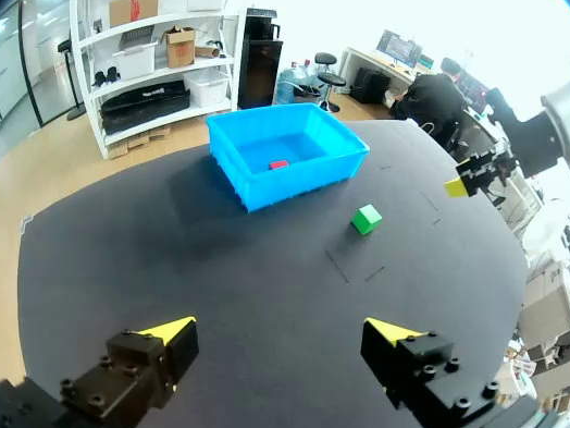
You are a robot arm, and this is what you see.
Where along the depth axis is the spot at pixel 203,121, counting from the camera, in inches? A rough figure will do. Approximately 68 in.
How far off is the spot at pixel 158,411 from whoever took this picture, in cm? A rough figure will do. That's 14 cm.
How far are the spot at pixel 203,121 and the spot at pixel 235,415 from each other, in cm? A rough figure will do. It comes to 195 cm.
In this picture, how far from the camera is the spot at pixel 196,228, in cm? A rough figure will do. The camera is 29 cm from the spot at pixel 196,228.
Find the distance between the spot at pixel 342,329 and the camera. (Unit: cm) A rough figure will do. I'd say 24 cm.
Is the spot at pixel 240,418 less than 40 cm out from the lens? Yep
